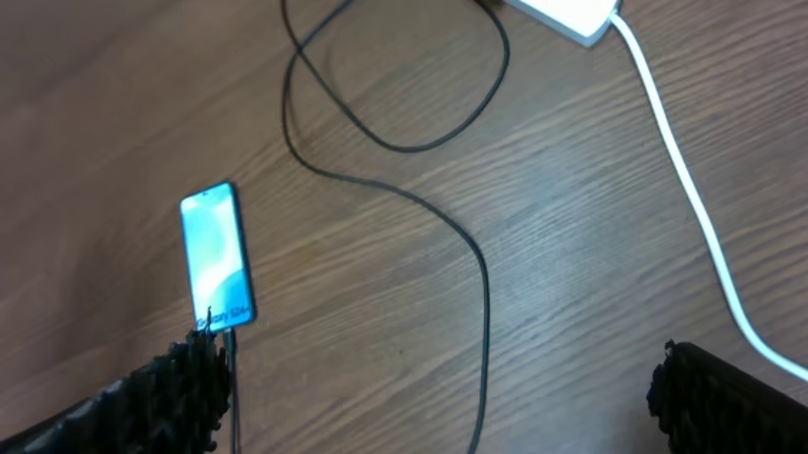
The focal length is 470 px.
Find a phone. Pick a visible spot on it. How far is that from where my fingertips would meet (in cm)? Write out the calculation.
Where the fingertips would meet: pixel (451, 365), depth ≈ 9.5 cm
Phone: pixel (210, 217), depth ≈ 51.7 cm
Ahead = object depth - fingertip depth = 51.7 - 9.5 = 42.2 cm
Right of the fingertips ≈ -27.1 cm
Down from the fingertips ≈ -1.0 cm
Total distance = √(ahead² + right² + down²) = √(42.2² + (-27.1)² + (-1.0)²) = 50.2 cm
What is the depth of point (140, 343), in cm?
53.1
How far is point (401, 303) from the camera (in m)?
0.446
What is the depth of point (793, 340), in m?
0.350
